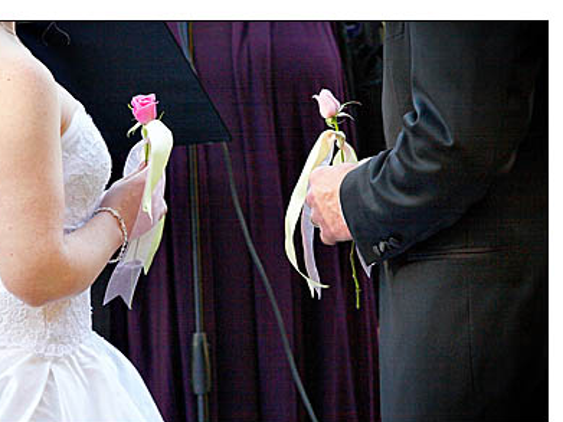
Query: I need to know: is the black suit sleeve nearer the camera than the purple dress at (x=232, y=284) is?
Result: Yes
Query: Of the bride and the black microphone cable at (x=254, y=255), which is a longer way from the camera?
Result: The black microphone cable
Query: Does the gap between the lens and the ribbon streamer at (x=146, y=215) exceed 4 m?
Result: No
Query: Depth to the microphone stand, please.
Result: 2.16 m
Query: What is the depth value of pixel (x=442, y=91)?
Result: 1.70 m
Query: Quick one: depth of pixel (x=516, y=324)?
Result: 1.81 m
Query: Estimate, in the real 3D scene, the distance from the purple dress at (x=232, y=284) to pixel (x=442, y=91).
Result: 0.64 m
